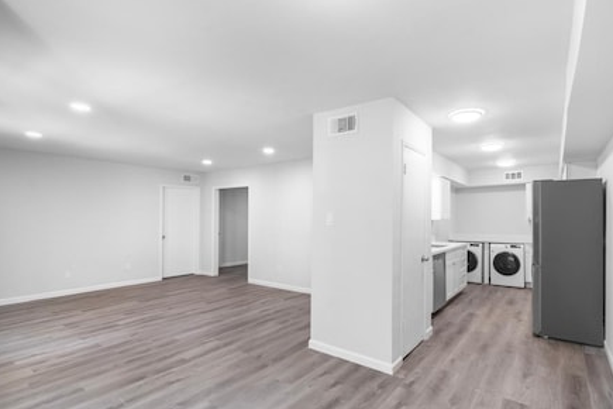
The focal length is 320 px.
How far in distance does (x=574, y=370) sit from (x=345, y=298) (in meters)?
2.20

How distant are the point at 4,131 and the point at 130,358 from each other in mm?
3545

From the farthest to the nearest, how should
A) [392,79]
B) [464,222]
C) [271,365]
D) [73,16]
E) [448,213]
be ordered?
[464,222] → [448,213] → [271,365] → [392,79] → [73,16]

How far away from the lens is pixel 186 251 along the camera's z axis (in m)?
8.15

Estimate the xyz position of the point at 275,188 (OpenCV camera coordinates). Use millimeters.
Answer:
(-561, -322, 6869)

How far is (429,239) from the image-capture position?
3.61 meters

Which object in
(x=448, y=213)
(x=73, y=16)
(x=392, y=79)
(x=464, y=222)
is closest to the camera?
(x=73, y=16)

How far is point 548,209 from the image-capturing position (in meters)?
3.36

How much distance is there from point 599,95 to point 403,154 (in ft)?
4.97

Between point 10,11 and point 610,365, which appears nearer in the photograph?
point 10,11

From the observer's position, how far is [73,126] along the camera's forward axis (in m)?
4.39

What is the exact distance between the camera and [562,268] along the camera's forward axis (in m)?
3.27

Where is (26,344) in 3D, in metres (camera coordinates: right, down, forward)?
(-3.01, 1.55, 3.93)

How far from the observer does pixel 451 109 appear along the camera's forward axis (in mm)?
3129

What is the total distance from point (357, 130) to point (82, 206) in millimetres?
5809

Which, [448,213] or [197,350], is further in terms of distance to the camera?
[448,213]

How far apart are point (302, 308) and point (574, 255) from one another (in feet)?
12.1

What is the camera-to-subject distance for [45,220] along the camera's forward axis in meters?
6.21

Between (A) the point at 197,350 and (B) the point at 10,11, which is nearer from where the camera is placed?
(B) the point at 10,11

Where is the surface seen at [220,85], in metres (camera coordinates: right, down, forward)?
(-0.69, -1.01, 2.92)

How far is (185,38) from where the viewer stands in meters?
2.19

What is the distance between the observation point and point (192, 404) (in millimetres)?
2498

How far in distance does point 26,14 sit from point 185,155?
4.23 metres
